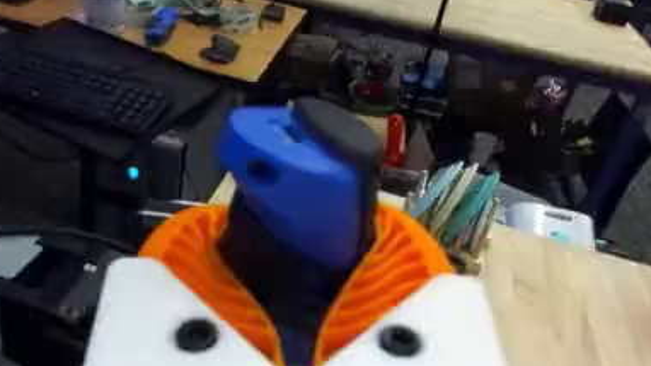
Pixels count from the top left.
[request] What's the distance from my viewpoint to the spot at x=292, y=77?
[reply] 2434mm
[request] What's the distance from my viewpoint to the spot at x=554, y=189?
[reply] 2334mm
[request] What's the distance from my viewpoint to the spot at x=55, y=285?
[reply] 390mm
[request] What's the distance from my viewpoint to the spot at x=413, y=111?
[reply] 2267mm
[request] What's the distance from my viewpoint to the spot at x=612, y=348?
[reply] 746mm
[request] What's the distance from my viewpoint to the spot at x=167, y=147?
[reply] 1454mm
